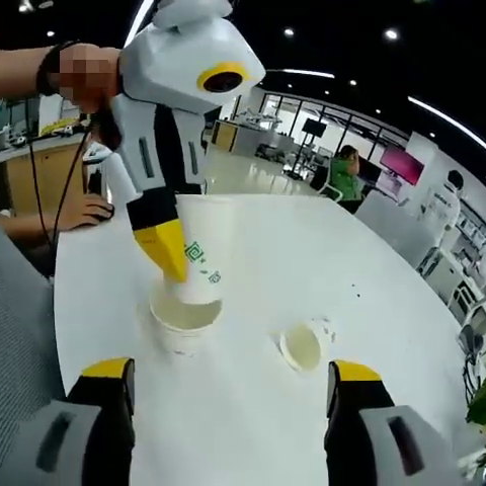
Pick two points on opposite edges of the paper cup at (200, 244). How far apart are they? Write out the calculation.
Actual span ≈ 8.0 cm
Opposite edges: (193, 303), (207, 195)
Span in the image = √((207 − 193)² + (303 − 195)²) = 109 px
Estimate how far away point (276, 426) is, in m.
0.198
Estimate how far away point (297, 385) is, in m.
0.251
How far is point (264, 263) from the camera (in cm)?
44.7
